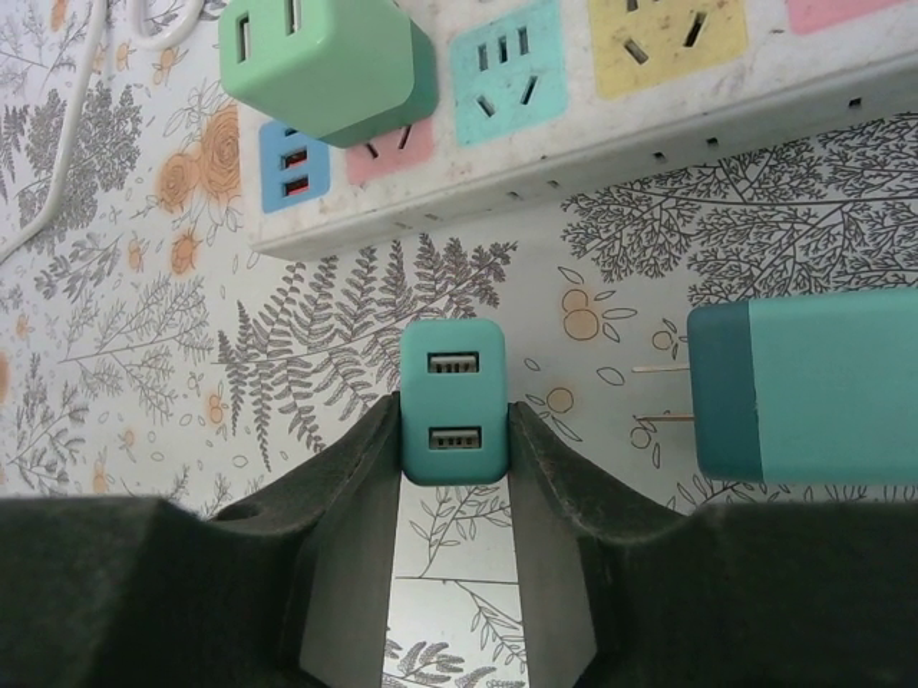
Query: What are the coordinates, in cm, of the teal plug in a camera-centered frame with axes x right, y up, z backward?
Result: (-0.2, -0.9, -13.5)
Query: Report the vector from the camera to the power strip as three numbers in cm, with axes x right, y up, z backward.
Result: (4.4, 5.4, -13.4)
